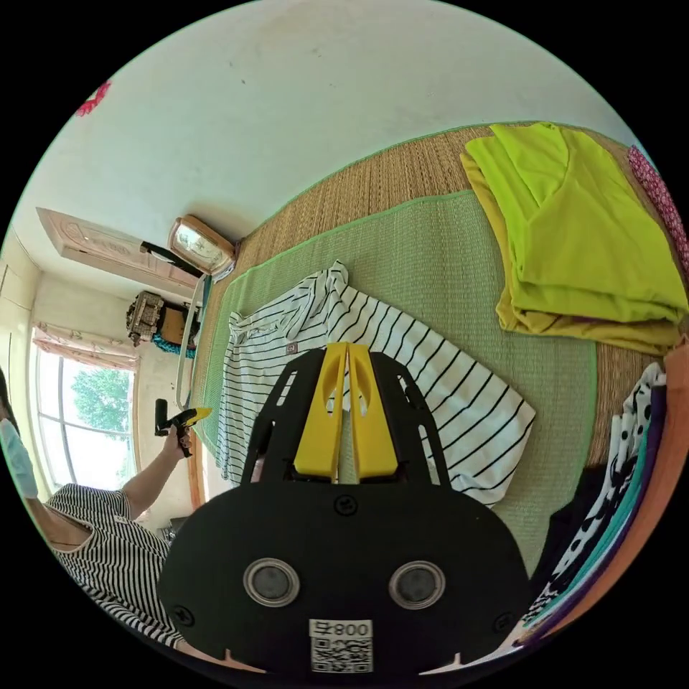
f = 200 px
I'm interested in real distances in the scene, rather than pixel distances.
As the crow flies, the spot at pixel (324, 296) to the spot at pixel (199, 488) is 161.9 in.
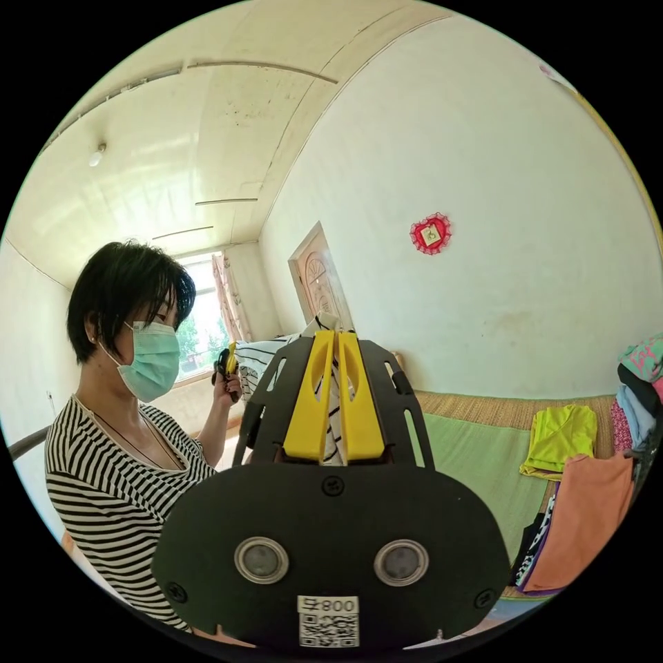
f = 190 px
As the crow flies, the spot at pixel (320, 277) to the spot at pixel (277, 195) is 62.0 in.
